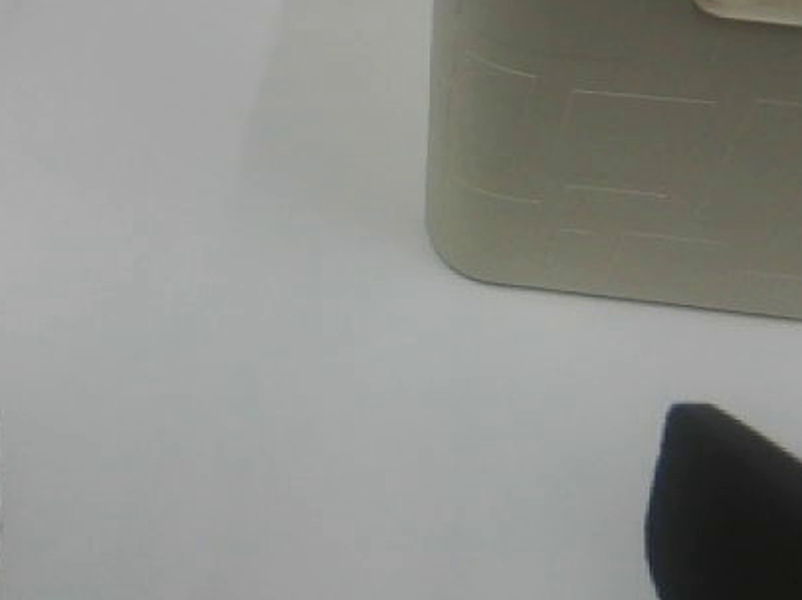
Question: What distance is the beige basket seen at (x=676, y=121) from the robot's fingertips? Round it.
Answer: The fingertips are 25 centimeters from the beige basket.

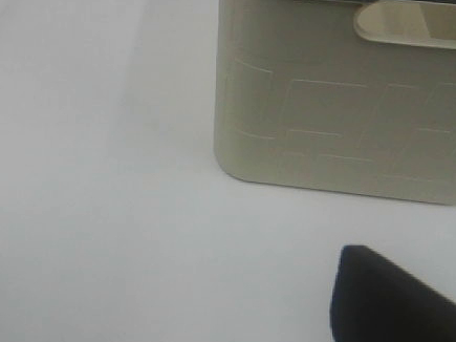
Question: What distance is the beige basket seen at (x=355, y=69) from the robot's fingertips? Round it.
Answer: The fingertips are 24 centimeters from the beige basket.

